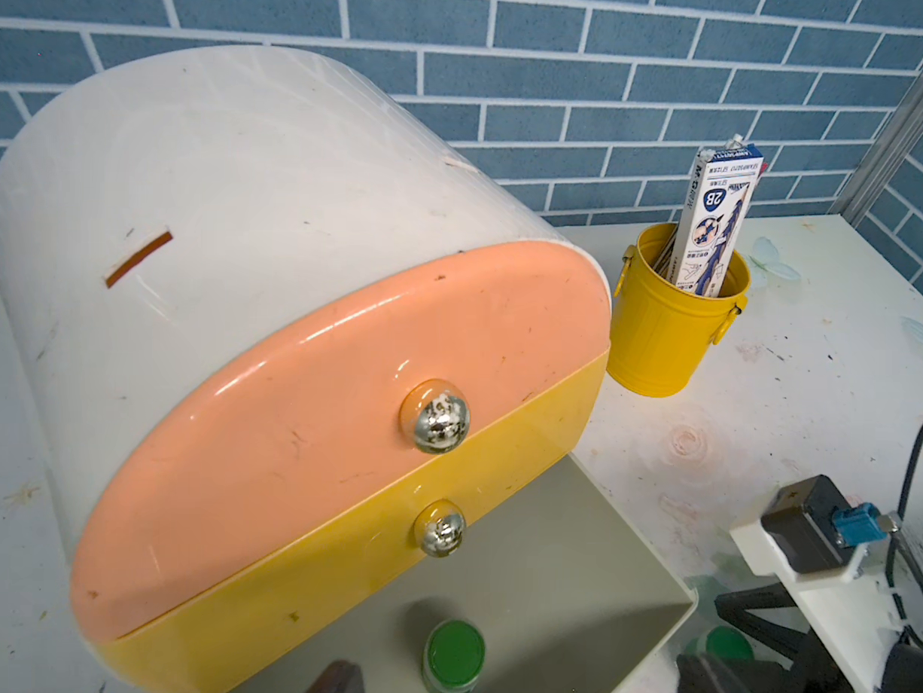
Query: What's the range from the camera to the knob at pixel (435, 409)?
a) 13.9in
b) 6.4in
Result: b) 6.4in
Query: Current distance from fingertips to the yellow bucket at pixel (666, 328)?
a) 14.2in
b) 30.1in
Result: a) 14.2in
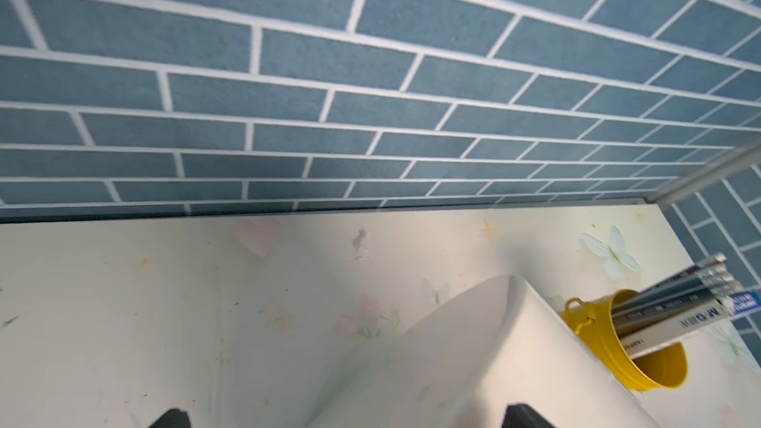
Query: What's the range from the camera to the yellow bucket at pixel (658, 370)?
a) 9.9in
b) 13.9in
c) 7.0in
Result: b) 13.9in
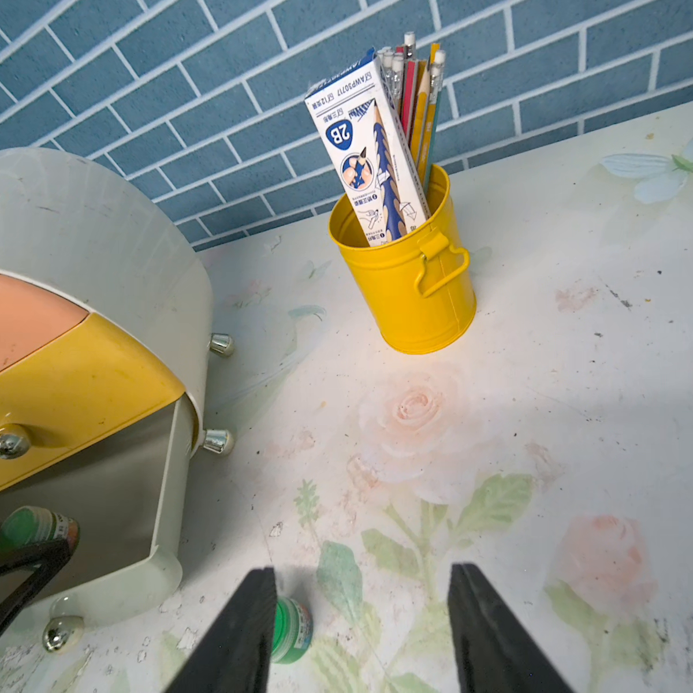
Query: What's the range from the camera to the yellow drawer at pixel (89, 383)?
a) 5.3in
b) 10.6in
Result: b) 10.6in
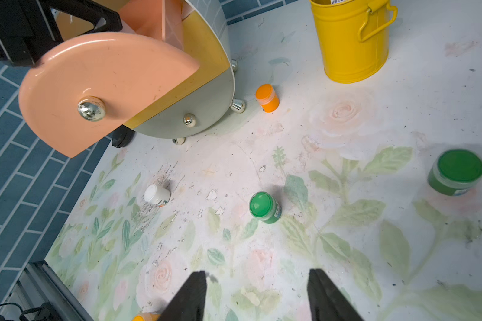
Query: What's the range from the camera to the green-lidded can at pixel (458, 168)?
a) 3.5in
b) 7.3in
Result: b) 7.3in
